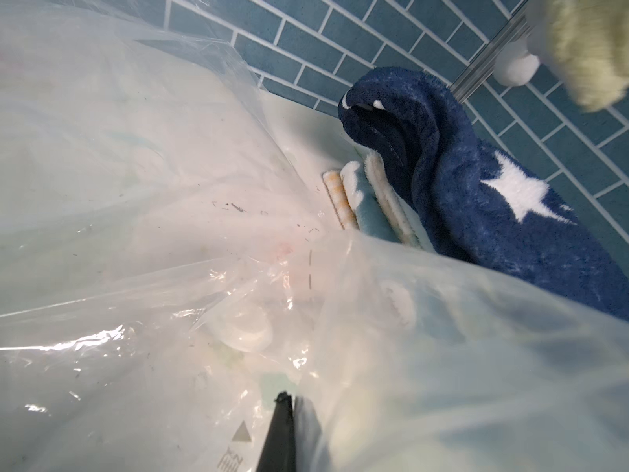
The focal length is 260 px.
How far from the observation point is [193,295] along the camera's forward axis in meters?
0.200

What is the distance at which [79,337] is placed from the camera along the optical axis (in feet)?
0.492

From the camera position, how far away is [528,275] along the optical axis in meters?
0.207

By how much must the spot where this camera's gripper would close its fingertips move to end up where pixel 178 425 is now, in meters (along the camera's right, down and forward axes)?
(-0.079, 0.057, 0.063)

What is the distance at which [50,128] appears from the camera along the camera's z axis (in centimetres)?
20.7

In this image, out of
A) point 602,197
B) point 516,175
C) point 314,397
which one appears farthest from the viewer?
point 602,197

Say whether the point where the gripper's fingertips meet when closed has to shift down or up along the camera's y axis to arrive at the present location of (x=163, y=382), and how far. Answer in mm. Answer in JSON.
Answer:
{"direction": "down", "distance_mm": 35}

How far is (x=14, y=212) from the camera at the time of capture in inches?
6.46

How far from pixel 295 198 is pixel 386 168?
0.110 meters

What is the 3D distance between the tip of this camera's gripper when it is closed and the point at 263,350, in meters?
0.126

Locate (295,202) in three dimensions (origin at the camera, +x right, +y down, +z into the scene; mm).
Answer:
(-25, -37, 325)

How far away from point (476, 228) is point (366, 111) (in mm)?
165

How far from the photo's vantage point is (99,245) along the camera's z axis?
182 millimetres

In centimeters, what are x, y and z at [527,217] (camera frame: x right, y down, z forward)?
(18.4, -1.4, 24.6)

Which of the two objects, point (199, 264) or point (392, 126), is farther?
point (392, 126)

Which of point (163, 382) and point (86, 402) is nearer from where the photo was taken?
point (86, 402)

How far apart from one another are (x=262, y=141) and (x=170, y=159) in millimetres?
130

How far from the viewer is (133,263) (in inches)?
7.45

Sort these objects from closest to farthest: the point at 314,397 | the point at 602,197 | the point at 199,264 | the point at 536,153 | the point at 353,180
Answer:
the point at 314,397, the point at 199,264, the point at 353,180, the point at 602,197, the point at 536,153

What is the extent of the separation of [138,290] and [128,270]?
1.7cm

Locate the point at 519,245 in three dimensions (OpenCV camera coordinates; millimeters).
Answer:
(160, 8, 221)

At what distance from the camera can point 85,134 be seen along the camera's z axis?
22.1 cm

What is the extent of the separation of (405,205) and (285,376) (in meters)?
0.204

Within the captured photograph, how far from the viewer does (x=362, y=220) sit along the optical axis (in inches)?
12.81

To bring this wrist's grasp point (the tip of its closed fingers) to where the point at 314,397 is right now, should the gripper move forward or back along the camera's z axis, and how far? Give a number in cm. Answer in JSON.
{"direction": "forward", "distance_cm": 9.1}

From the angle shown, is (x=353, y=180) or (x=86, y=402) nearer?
(x=86, y=402)

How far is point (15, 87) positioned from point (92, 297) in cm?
19.1
